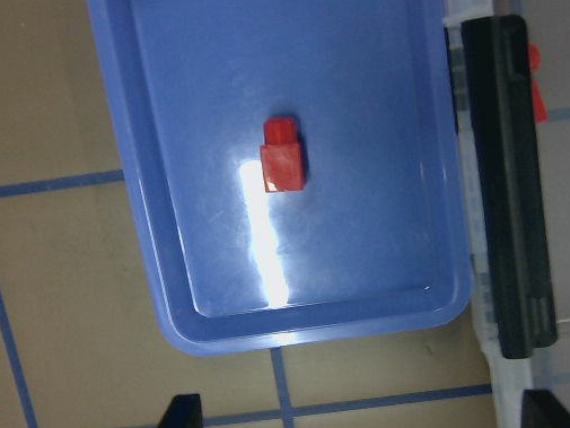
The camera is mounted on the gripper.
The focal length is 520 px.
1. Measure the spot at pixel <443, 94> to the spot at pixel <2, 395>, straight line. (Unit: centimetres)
About 48 centimeters, straight-line.
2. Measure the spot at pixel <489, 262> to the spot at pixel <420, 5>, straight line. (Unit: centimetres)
About 22 centimeters, straight-line.
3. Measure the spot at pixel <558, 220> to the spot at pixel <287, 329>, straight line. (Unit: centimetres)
About 25 centimeters, straight-line.
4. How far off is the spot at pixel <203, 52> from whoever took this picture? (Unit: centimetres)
That's 43 centimeters.
